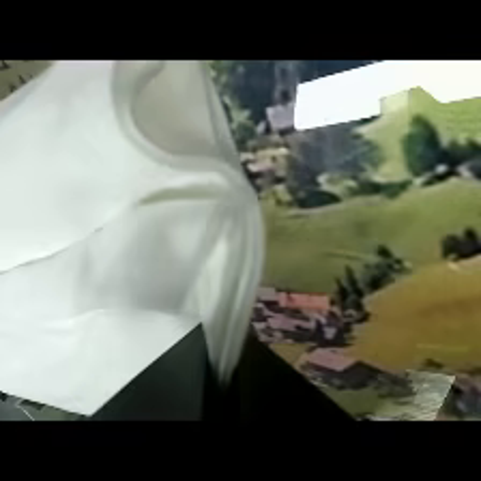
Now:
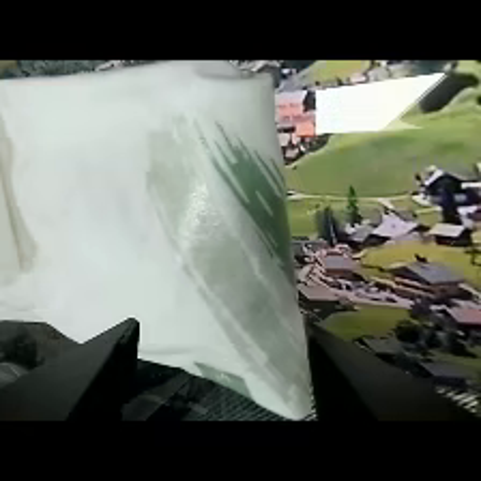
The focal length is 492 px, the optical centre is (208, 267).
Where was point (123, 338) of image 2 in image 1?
on the gripper
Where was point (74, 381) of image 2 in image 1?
on the gripper
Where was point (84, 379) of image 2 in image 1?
on the gripper
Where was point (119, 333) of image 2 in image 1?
on the gripper
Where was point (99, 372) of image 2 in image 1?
on the gripper
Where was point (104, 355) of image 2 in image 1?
on the gripper
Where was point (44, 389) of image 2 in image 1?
on the gripper
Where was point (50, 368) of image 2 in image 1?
on the gripper
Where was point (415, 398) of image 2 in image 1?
on the gripper
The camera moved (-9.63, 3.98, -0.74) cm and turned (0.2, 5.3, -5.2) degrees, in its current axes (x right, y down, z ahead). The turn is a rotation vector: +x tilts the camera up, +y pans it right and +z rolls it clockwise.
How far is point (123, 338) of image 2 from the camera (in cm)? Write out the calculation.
Match in image 1: it moves with the camera, so can't triangulate
Estimated depth ~ 14.7 cm
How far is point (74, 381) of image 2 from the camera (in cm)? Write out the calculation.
Match in image 1: it moves with the camera, so can't triangulate
Estimated depth ~ 11.5 cm
